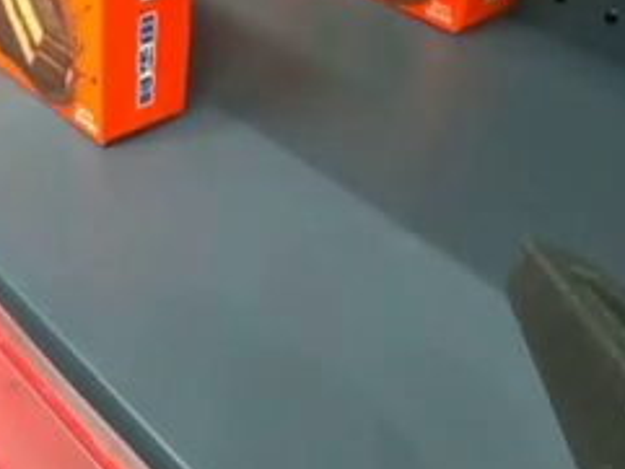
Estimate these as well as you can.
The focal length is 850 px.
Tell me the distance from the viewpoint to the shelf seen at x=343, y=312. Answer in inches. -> Approx. 11.2 in
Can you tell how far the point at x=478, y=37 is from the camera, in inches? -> Approx. 17.2 in
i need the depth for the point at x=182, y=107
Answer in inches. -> Approx. 14.1 in
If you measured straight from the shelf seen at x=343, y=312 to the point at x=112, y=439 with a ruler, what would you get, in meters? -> Approx. 0.086 m
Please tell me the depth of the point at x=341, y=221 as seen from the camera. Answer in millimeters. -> Approx. 319 mm
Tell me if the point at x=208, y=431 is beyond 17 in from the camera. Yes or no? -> No
